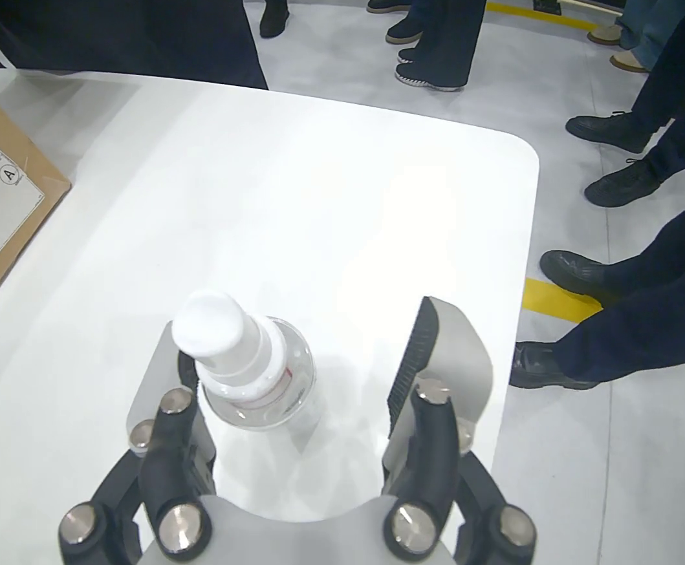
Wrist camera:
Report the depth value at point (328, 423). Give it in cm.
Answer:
Estimated at 17.9 centimetres.
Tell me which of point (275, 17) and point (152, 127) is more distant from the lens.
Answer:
Point (275, 17) is further away.
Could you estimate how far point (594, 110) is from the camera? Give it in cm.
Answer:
I'd estimate 119.0 centimetres.
